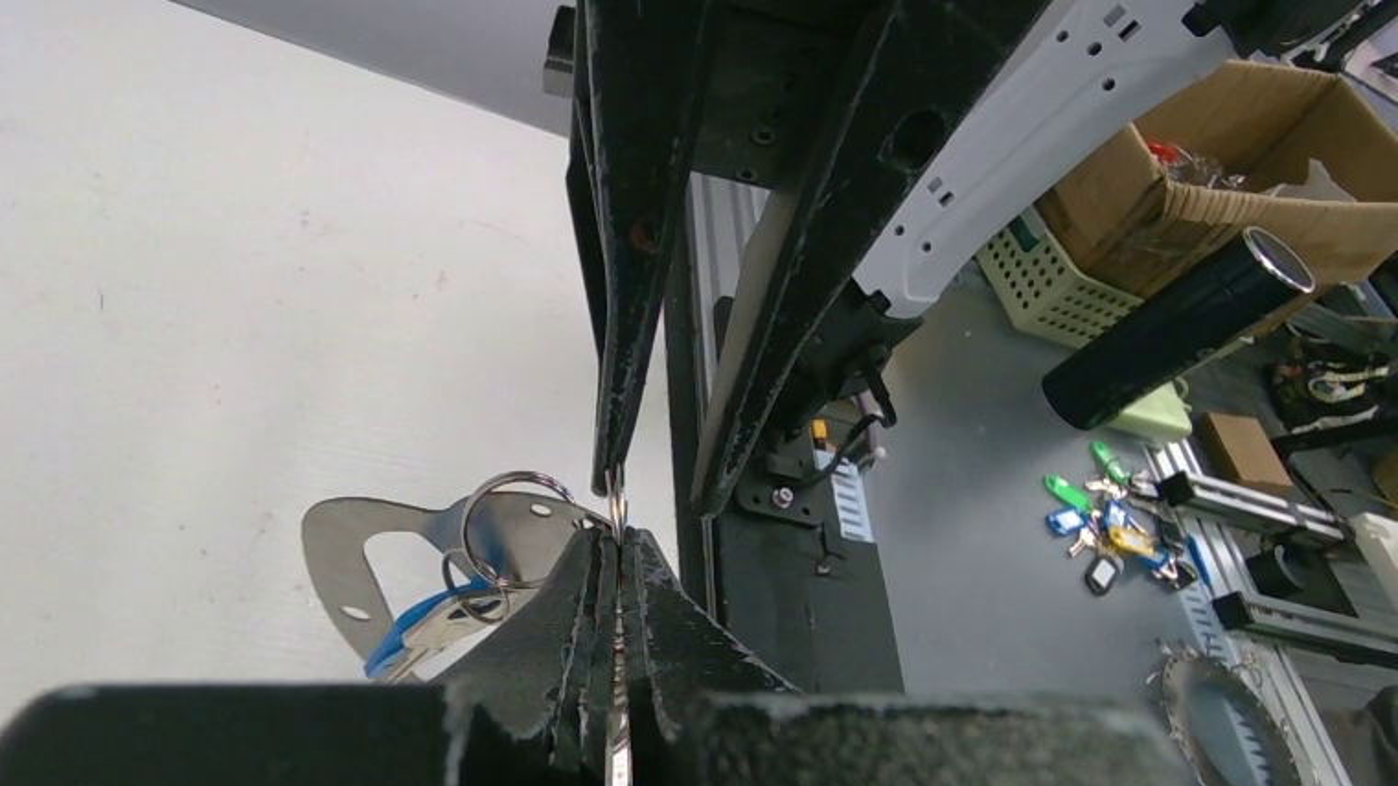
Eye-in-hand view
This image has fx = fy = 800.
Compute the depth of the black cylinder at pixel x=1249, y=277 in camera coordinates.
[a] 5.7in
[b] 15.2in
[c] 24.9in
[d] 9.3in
[c] 24.9in

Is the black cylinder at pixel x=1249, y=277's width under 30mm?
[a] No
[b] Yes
[a] No

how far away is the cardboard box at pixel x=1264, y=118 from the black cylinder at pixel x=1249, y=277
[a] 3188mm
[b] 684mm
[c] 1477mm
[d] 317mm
[d] 317mm

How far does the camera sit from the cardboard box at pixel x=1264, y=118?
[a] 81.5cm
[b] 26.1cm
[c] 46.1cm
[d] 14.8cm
[a] 81.5cm

